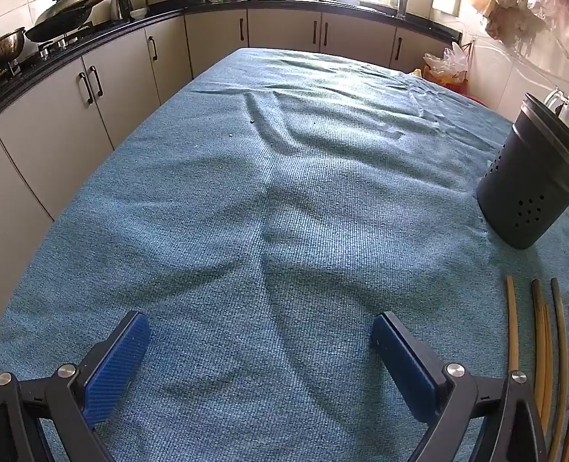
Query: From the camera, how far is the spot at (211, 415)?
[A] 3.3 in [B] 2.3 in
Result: A
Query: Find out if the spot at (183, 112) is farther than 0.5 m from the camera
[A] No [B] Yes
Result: A
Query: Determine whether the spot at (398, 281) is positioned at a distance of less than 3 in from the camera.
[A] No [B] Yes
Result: A
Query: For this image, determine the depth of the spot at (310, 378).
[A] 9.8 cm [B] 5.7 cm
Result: A
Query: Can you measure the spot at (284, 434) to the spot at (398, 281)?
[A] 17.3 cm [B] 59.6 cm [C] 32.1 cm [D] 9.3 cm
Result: D
